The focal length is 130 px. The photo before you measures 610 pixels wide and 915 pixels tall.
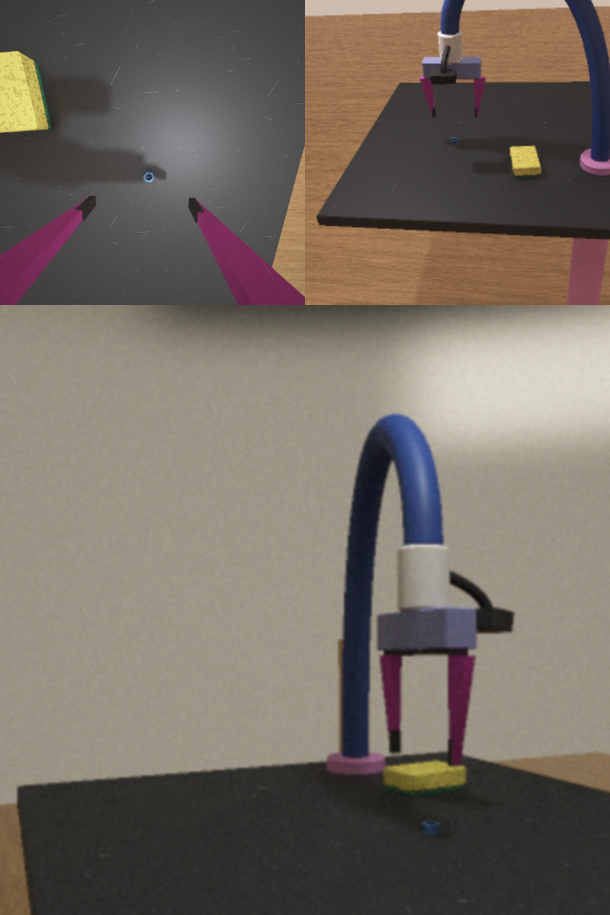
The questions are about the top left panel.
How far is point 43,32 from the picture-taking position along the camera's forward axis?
176mm

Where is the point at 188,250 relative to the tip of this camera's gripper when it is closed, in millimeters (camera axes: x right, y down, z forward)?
(78, 130, 100)

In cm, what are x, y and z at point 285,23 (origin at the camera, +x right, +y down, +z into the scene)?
(18.6, -18.2, 18.1)

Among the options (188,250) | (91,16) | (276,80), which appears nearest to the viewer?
(91,16)

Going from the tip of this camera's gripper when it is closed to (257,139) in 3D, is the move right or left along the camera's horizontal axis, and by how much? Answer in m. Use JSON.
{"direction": "right", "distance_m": 0.182}

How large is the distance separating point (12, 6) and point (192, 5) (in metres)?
0.238

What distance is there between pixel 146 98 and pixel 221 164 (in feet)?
0.530

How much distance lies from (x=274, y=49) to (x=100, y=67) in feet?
0.827

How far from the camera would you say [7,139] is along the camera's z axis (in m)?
0.199

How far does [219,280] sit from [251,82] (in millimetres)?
367

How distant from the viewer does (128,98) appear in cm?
19.3

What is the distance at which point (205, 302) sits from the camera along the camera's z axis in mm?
266

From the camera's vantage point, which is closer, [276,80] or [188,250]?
[276,80]

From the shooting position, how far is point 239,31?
0.181 metres

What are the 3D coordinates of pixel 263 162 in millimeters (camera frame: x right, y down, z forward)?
(187, 18, 216)

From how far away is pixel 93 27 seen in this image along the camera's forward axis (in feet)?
0.578

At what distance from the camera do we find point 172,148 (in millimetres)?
208

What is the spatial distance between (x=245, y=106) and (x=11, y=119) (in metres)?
0.330

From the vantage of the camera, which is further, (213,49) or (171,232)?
(171,232)

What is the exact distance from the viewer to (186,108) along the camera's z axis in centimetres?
19.8

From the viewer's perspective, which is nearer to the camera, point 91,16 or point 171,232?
point 91,16

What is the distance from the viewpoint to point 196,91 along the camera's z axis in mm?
194

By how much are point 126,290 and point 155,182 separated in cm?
23.3

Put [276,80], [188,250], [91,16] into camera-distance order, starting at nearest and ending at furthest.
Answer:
1. [91,16]
2. [276,80]
3. [188,250]

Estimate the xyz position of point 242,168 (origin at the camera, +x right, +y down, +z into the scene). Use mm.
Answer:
(151, 27, 217)

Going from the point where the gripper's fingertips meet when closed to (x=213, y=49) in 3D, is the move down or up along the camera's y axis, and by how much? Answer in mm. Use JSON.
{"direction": "up", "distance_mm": 202}

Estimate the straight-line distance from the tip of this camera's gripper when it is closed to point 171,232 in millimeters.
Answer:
139
